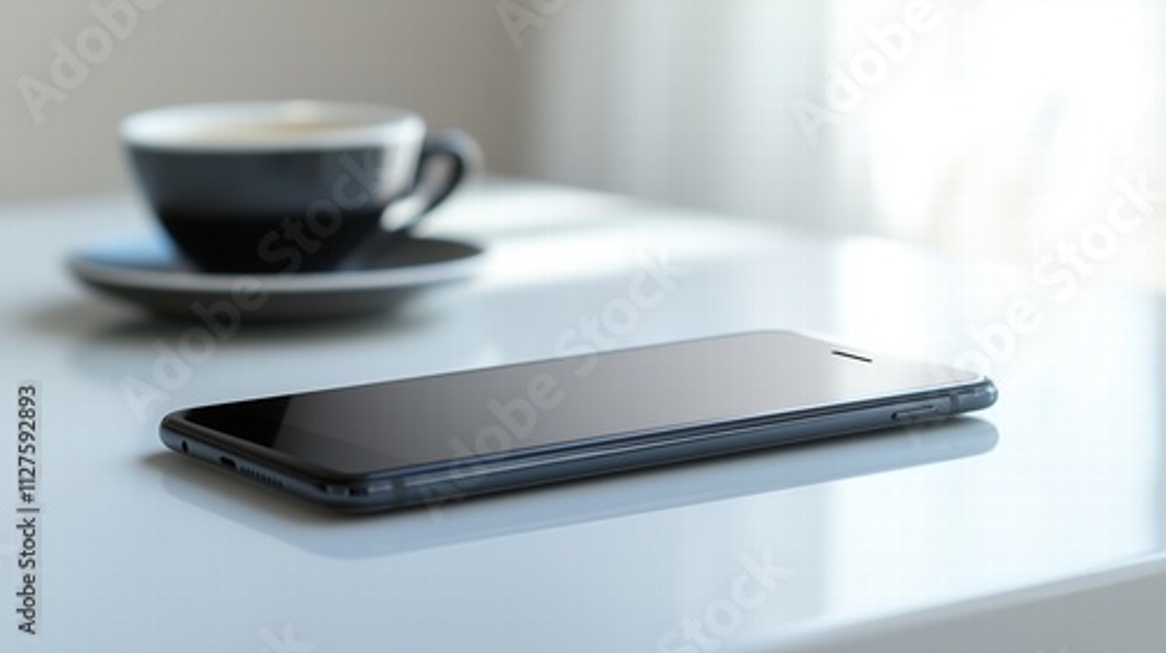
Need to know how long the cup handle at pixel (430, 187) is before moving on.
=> roughly 4.8 centimeters
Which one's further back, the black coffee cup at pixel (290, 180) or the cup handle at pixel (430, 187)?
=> the cup handle
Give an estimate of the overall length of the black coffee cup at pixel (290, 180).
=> roughly 12.0 centimeters
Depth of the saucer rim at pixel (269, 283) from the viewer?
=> roughly 100.5 centimeters
